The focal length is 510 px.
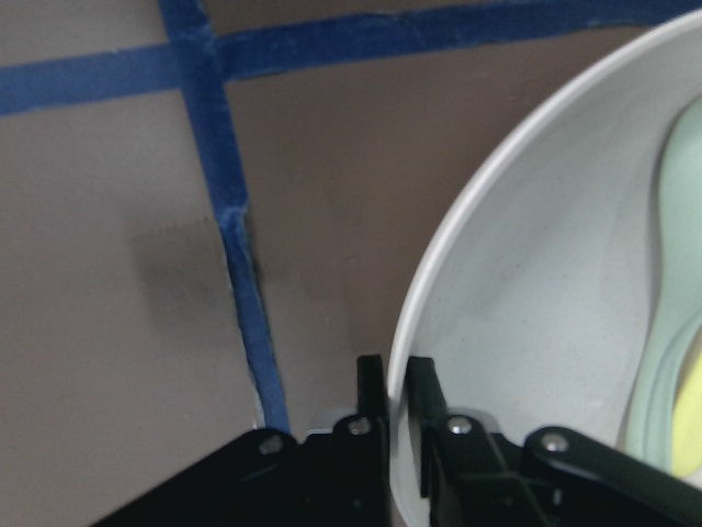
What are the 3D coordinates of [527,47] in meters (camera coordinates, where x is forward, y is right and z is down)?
(0.138, 0.045, -0.058)

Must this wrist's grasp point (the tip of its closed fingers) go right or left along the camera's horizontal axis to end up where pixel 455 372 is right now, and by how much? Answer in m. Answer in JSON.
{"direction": "right", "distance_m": 0.021}

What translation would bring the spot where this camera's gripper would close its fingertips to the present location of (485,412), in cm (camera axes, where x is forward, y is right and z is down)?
(2.6, 3.4, 1.6)

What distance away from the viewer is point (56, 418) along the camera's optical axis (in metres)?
0.15

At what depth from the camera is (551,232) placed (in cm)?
16.1

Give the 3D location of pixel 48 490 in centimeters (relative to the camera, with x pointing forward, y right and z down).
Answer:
(16.6, -10.1, 7.4)

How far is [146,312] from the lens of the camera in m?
0.15

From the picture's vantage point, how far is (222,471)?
0.10 m

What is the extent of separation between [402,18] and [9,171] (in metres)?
0.10

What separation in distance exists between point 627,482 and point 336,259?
0.301 ft

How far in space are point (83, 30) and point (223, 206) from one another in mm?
51

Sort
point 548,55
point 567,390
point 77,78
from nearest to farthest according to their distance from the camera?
point 77,78
point 548,55
point 567,390

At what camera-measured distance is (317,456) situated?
10.2cm

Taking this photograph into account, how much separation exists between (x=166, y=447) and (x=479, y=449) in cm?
11.3

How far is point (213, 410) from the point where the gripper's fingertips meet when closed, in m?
0.06

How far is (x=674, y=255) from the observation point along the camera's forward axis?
0.17m

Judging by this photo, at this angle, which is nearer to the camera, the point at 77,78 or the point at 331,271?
the point at 77,78

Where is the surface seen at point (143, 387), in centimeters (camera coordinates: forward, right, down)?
(15.7, -6.6, 3.8)

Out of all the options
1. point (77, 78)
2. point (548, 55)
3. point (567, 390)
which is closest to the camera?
point (77, 78)

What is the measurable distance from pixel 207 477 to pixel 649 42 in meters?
0.15

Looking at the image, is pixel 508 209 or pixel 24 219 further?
pixel 508 209

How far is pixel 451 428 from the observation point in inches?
4.35

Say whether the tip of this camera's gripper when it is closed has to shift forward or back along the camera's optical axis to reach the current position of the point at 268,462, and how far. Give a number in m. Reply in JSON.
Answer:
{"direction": "back", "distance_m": 0.060}

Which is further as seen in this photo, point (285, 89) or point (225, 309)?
point (225, 309)

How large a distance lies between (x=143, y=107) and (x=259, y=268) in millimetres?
52

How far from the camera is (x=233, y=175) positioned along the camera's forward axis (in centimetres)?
13.5

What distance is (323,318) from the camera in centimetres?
16.1
